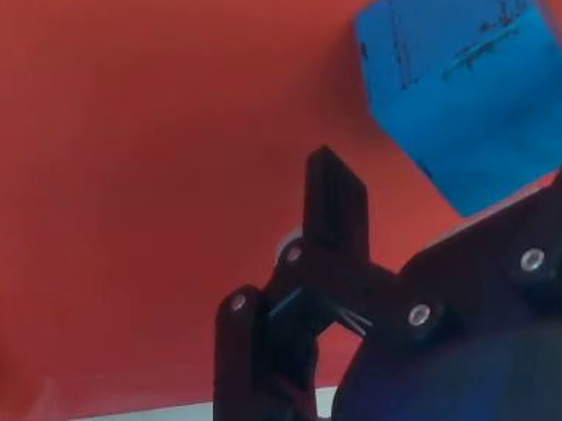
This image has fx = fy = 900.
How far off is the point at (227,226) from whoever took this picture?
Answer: 318 mm
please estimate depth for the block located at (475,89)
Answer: 218 mm
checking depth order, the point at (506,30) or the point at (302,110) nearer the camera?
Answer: the point at (506,30)
